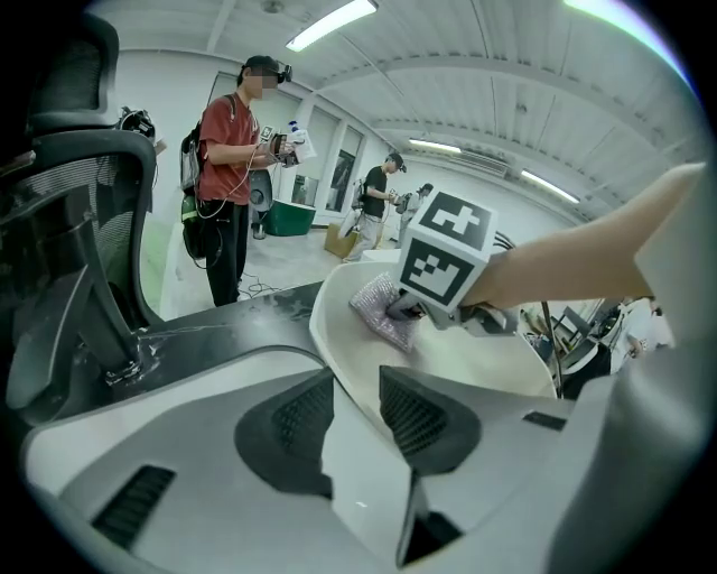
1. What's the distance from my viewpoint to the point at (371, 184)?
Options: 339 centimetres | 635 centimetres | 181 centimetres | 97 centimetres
181 centimetres
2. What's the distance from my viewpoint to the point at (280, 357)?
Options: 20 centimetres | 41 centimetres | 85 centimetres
20 centimetres
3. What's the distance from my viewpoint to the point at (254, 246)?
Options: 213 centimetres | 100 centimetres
213 centimetres
